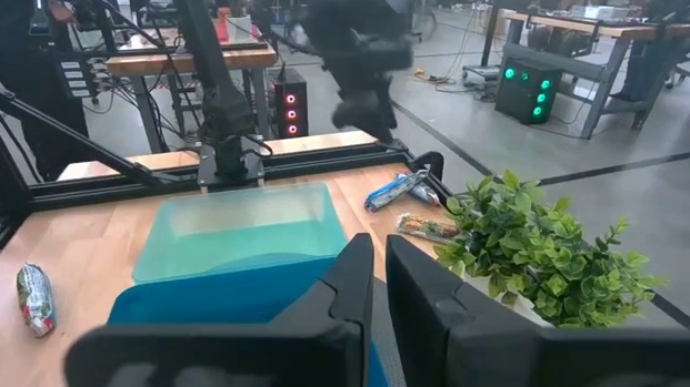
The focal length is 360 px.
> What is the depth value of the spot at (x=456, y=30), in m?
5.68 m.
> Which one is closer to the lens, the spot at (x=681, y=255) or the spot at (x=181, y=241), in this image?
The spot at (x=181, y=241).
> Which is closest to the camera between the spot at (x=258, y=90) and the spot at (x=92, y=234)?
The spot at (x=92, y=234).
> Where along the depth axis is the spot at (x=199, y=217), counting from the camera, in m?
0.58 m.
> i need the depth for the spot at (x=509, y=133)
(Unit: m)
3.13 m.
